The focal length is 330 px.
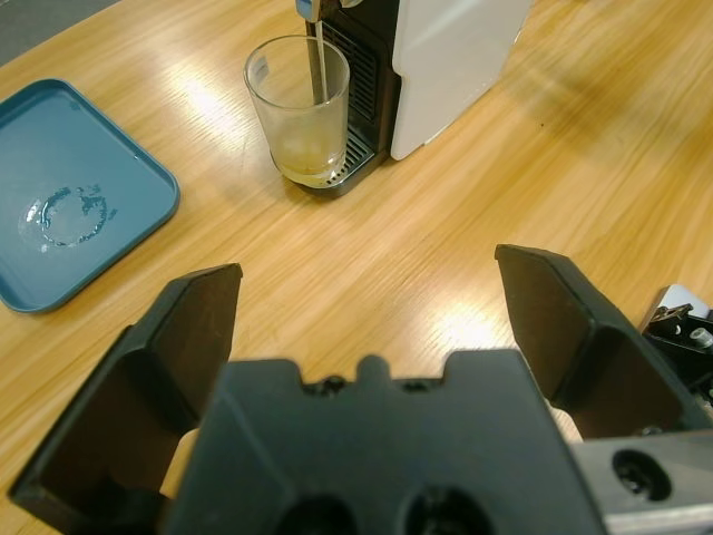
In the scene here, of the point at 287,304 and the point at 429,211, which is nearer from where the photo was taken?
the point at 287,304

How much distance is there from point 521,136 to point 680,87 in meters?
0.26

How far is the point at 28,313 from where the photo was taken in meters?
0.27

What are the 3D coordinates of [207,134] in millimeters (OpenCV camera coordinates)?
(-160, -159, 339)

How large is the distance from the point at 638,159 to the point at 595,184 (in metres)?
0.07

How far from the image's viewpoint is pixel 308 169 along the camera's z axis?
0.28m

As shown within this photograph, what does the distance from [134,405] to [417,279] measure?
252 mm

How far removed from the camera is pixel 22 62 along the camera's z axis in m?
0.36

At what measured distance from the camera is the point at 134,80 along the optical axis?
35.8 cm

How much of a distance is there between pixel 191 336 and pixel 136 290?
0.24 meters

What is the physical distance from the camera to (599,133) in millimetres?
373

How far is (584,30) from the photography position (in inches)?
17.10

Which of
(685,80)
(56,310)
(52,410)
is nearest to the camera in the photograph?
(52,410)

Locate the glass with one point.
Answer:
(299, 109)

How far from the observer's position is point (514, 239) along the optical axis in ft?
1.05

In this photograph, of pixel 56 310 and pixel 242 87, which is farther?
pixel 242 87

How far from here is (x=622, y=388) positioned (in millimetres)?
70

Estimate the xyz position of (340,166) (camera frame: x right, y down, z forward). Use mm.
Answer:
(-22, -112, 302)
